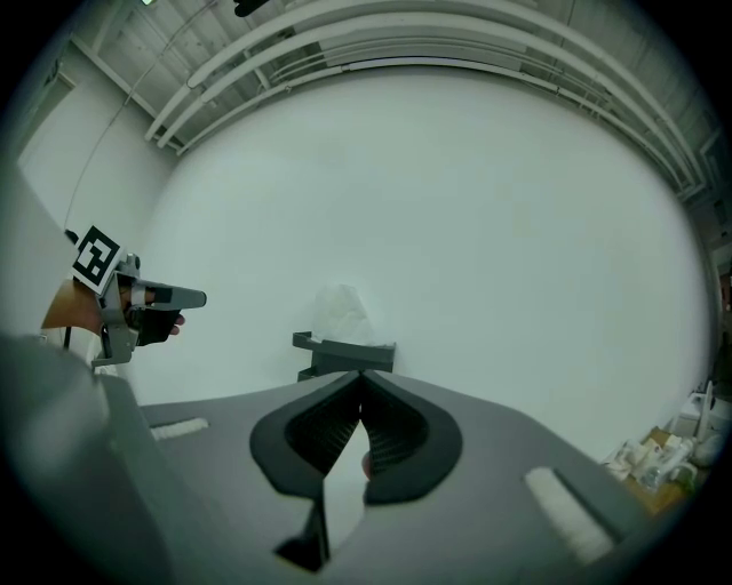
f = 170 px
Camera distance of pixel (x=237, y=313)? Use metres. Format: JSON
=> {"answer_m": 0.424}
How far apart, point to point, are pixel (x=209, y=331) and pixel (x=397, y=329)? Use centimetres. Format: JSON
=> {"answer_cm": 58.5}
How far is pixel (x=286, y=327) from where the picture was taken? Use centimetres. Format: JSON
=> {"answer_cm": 39.3}
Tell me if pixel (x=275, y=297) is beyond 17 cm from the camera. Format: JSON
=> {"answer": true}
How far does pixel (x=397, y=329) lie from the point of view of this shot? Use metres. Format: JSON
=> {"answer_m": 0.359}
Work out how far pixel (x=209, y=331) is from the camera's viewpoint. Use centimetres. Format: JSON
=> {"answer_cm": 44.4}
